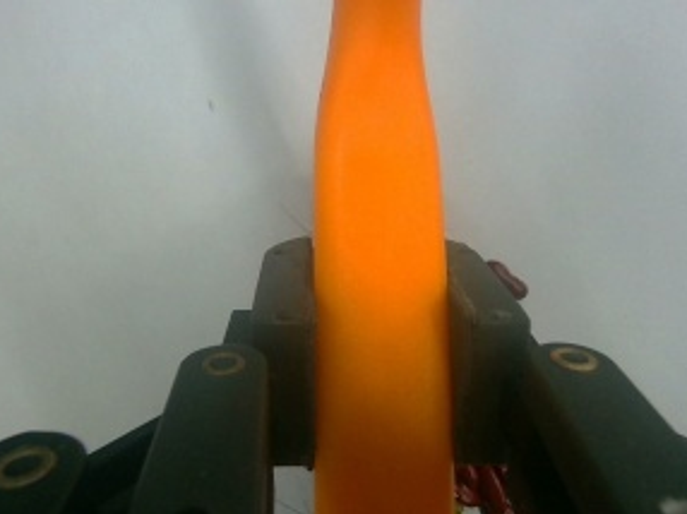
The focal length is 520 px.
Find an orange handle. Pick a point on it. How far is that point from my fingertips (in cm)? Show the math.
Where the fingertips would meet: at (369, 318), depth ~ 11.2 cm
Orange handle: at (383, 457), depth ~ 8.2 cm
Ahead = object depth - fingertip depth = 8.2 - 11.2 = -3.0 cm
Right of the fingertips ~ 0.0 cm
Down from the fingertips ~ 2.0 cm
Distance = sqrt(ahead**2 + right**2 + down**2) = sqrt((-3.0)**2 + 0.0**2 + 2.0**2) = 3.6 cm
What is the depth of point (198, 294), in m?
0.16
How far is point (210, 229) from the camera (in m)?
0.17
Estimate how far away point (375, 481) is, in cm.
8.2
